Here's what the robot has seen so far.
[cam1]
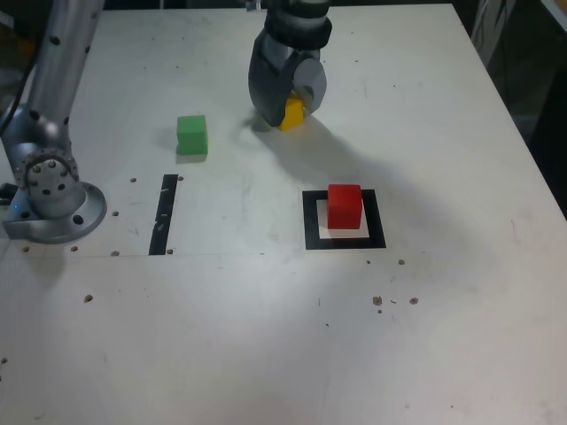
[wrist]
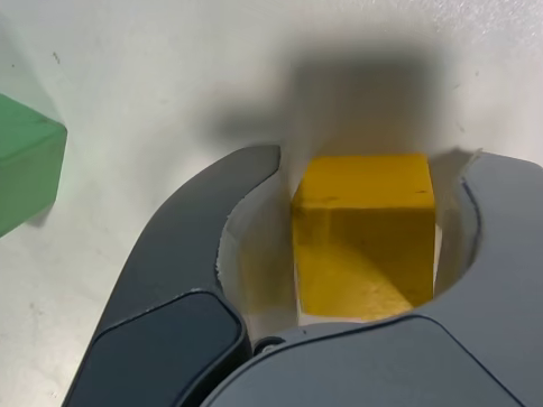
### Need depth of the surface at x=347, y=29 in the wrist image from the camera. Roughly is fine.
around 137 millimetres

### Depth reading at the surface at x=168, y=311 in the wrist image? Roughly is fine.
around 73 millimetres

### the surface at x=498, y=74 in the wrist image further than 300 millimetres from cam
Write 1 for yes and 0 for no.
0

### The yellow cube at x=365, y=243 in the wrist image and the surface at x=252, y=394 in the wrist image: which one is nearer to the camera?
the surface at x=252, y=394 in the wrist image

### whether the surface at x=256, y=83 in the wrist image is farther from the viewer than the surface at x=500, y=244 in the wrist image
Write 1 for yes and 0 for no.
1

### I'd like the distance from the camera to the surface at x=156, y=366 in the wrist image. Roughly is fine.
around 65 millimetres

